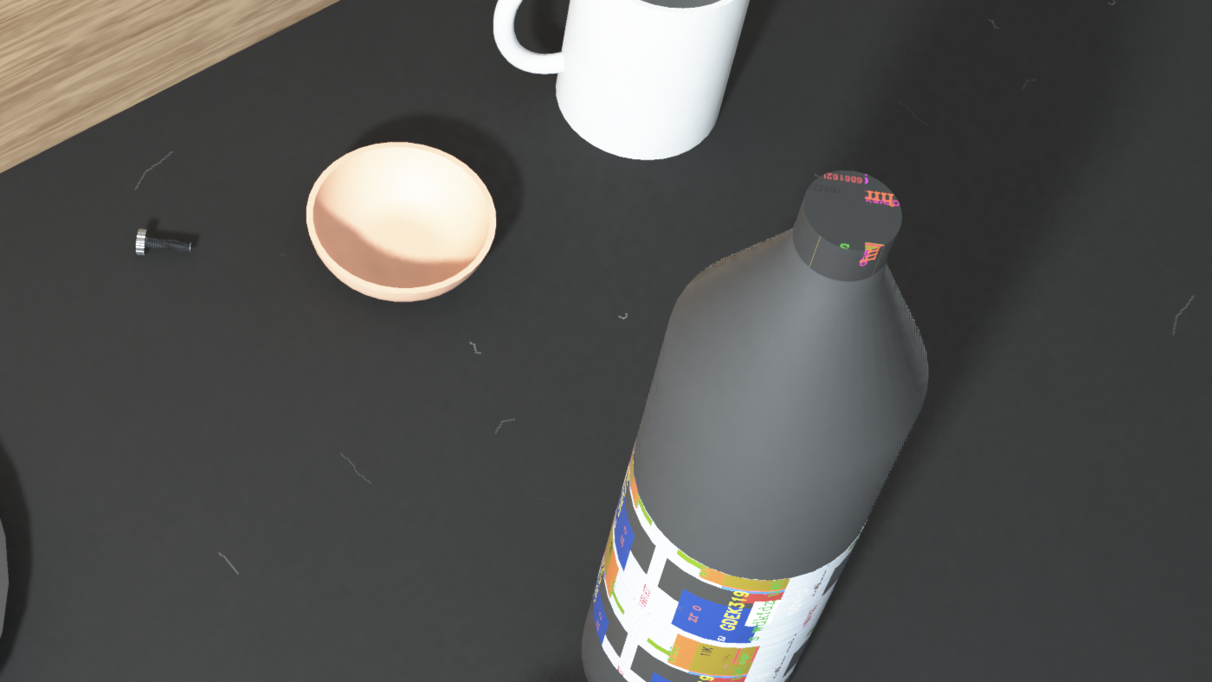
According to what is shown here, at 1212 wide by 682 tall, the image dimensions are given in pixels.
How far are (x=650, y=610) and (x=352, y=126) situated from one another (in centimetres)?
34.5

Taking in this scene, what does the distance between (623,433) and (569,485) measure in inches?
1.49

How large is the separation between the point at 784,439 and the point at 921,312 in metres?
0.353

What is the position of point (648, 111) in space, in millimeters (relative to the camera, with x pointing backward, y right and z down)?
(-985, 21, -110)

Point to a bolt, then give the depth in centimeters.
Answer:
[158,243], 94.1 centimeters

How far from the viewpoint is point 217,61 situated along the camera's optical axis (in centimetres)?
101.4

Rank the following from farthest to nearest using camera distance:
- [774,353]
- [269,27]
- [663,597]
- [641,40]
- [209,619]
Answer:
[269,27] → [641,40] → [209,619] → [663,597] → [774,353]

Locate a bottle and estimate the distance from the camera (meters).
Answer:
(760, 448), 0.652 meters

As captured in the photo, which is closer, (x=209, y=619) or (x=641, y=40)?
(x=209, y=619)

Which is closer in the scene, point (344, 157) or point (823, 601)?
point (823, 601)

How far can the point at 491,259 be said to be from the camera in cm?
97.1

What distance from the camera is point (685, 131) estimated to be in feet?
3.302

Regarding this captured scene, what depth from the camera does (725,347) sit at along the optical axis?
0.649 meters

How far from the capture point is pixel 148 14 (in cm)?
95.2

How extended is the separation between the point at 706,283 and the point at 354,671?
0.271m

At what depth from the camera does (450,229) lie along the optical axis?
0.969 metres

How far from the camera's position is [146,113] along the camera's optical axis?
3.253ft

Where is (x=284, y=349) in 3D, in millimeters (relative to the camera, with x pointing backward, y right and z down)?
(-928, -145, 4)

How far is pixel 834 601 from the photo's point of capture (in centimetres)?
89.3
